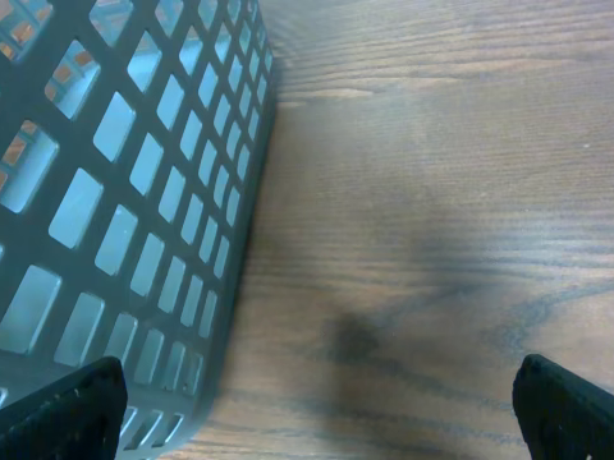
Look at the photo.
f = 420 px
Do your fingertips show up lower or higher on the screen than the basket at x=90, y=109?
The fingertips are lower in the image.
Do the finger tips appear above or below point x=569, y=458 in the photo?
The finger tips appear above point x=569, y=458 in the photo.
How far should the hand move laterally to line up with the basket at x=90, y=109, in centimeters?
Close to 7.5 centimeters to the left.
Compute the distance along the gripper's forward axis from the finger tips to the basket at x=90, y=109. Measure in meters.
The basket at x=90, y=109: 0.070 meters.
